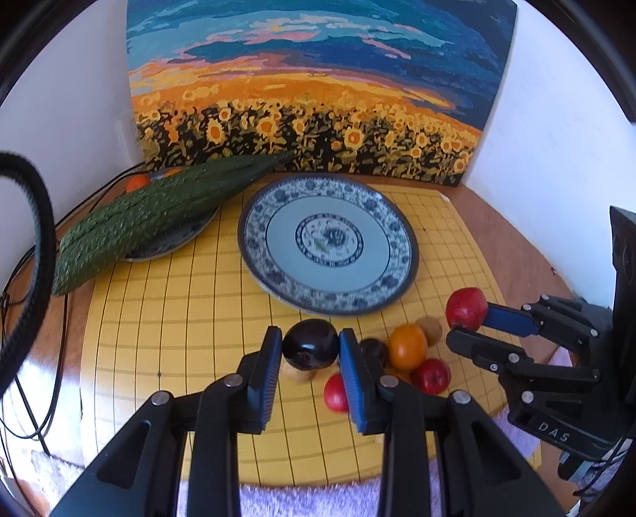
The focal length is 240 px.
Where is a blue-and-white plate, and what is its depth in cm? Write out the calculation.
Position in the image: (325, 243)
Endpoints: (238, 224), (417, 266)
Size in the image = √((417 - 238)² + (266 - 224)²) = 184 px
Actual size ≈ 17.1 cm
Depth = focal length × actual size / size in the image = 240 × 17.1 / 184 = 22.3 cm
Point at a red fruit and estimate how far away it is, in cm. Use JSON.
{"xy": [467, 306], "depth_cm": 12.6}
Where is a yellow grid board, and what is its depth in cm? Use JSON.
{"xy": [175, 322], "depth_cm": 17.7}
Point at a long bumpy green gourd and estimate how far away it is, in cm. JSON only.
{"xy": [195, 187], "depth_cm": 19.6}
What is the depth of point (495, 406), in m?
0.158
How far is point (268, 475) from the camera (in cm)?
12.3
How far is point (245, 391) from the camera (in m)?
0.074
